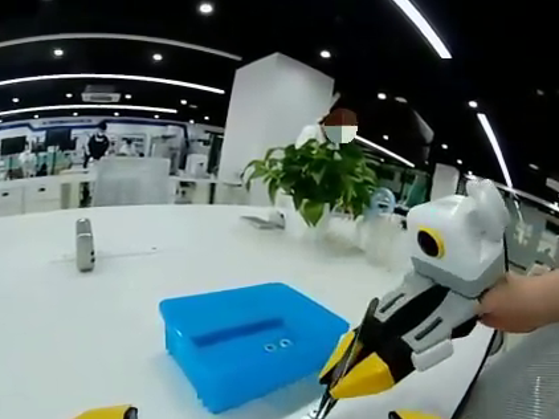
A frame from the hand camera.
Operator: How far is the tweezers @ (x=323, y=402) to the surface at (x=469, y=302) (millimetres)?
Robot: Approximately 142 millimetres.
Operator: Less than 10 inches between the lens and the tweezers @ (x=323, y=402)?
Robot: yes
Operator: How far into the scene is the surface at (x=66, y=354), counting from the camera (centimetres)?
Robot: The depth is 19.5 centimetres.
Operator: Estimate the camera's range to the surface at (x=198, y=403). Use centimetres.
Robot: It's 18.6 centimetres away.
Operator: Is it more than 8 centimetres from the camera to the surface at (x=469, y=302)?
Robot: yes
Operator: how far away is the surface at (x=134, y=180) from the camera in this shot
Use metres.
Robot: Its depth is about 1.499 metres.
